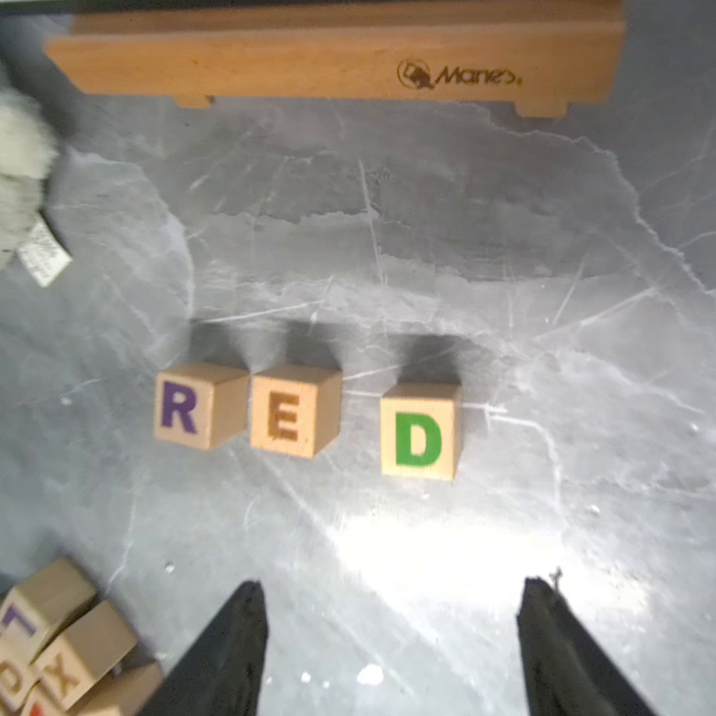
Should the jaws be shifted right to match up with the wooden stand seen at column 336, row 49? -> No
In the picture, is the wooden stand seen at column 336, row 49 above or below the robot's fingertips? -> Above
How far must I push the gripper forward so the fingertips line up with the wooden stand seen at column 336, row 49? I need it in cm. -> 10.1
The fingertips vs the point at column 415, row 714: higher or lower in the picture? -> Higher
